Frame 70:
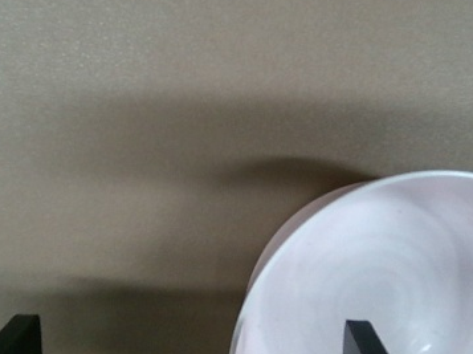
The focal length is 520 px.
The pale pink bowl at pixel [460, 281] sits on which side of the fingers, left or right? Right.
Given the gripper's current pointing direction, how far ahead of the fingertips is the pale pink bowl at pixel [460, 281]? 3.4cm.
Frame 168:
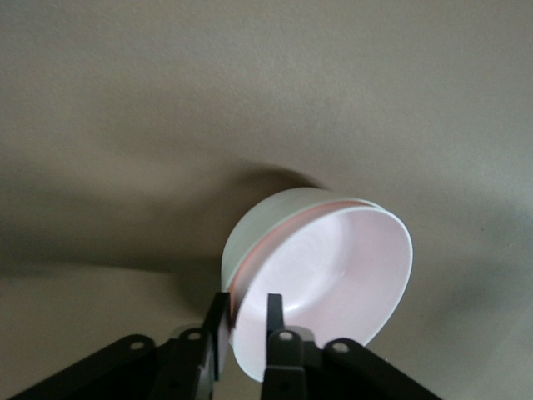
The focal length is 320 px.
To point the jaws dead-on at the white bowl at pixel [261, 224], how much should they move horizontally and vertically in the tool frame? Right: 0.7cm, then up: 5.1cm.
